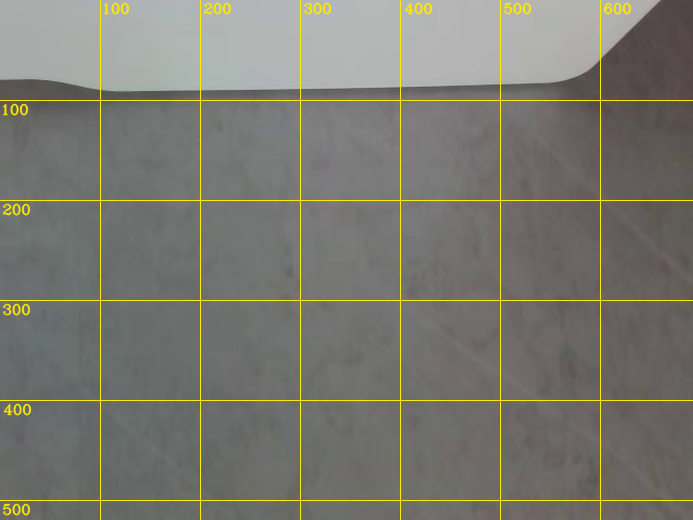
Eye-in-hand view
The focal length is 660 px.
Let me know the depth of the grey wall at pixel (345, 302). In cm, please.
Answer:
~48.0 cm
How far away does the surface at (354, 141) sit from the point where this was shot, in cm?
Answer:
~50.6 cm
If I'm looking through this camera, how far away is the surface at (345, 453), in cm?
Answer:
~45.7 cm
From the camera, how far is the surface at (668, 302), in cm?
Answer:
~51.0 cm
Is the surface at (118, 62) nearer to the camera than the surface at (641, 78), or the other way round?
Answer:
The surface at (118, 62)
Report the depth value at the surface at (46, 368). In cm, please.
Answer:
~44.8 cm
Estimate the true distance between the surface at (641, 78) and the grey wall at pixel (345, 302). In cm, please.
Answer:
~31.0 cm
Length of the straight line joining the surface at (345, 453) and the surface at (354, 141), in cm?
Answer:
~23.0 cm
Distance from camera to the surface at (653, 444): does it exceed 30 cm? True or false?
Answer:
True
